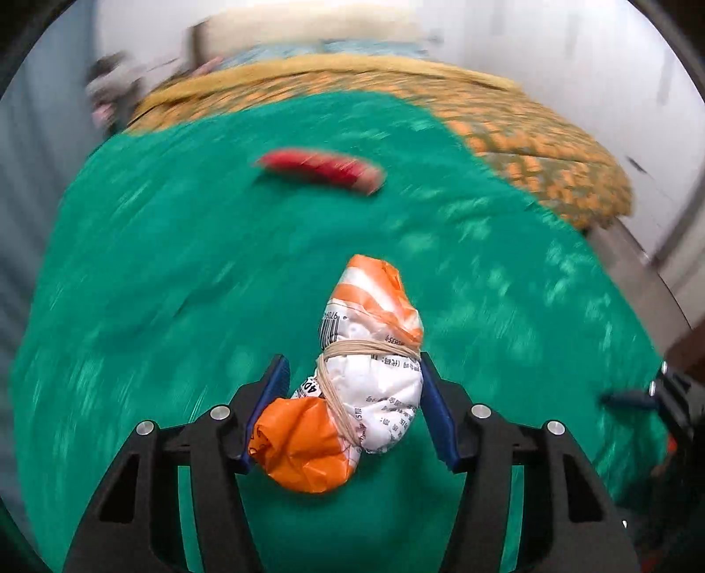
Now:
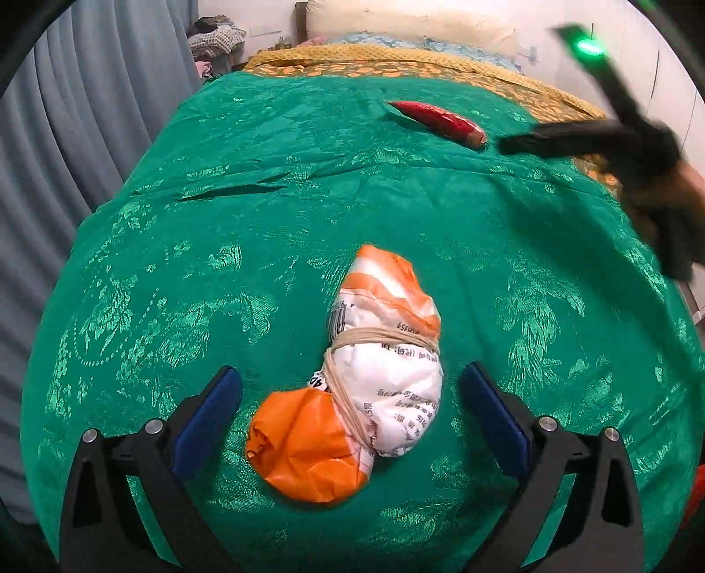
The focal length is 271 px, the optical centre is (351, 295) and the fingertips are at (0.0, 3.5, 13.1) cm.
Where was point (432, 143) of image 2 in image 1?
[313, 207]
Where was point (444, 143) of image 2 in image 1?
[329, 201]
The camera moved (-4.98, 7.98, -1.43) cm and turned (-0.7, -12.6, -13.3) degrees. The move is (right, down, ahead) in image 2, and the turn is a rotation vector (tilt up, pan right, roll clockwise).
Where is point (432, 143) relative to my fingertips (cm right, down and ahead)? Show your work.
Match in image 1: (313, 207)
Lens distortion: too large to triangulate
Depth ≈ 24.1 cm
Right of the camera ≈ 8.3 cm
Down from the camera ≈ -15.9 cm
From the fingertips = (right, down, depth) − fingertips = (8.3, -15.9, 24.1) − (0.0, 3.5, 13.1) = (8.3, -19.4, 11.0) cm
Between the fingers? no
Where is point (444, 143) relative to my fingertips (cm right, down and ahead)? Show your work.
Match in image 1: (329, 201)
Lens distortion: too large to triangulate
Depth ≈ 24.4 cm
Right of the camera ≈ 9.9 cm
Down from the camera ≈ -16.2 cm
From the fingertips = (right, down, depth) − fingertips = (9.9, -16.2, 24.4) − (0.0, 3.5, 13.1) = (9.9, -19.7, 11.3) cm
Between the fingers? no
